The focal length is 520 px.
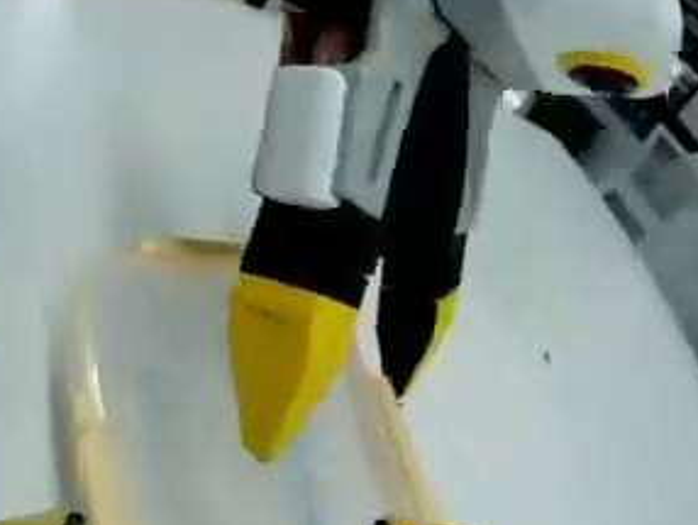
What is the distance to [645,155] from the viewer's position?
6.905 ft

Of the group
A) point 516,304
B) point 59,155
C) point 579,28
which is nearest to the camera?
point 579,28

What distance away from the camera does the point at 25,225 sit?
8.92 inches

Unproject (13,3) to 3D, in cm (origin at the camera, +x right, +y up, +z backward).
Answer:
(-28.2, 24.3, -35.1)

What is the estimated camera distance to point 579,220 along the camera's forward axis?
76.0 centimetres

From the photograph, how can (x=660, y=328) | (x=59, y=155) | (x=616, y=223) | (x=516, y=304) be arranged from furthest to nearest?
(x=616, y=223) > (x=660, y=328) > (x=516, y=304) > (x=59, y=155)

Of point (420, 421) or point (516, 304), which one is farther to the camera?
point (516, 304)

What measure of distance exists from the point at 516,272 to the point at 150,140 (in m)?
0.36

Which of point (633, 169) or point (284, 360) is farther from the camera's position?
point (633, 169)

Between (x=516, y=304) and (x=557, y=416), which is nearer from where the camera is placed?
(x=557, y=416)

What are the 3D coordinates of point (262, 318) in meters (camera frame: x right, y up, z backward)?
(-0.020, -0.013, -0.121)

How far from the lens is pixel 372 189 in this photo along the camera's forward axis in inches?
4.86

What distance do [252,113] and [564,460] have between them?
1.223ft

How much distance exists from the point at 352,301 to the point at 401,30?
0.07 metres

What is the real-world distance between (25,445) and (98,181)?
0.537 ft

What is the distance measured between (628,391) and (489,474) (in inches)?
11.82

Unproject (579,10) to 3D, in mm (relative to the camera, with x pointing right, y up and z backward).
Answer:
(54, 55, -98)

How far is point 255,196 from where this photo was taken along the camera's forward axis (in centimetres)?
34.3

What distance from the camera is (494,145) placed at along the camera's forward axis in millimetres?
731

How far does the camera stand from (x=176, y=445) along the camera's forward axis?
204 millimetres

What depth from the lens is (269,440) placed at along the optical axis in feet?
0.39

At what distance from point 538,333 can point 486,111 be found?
0.32 m

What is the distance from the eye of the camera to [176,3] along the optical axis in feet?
1.63
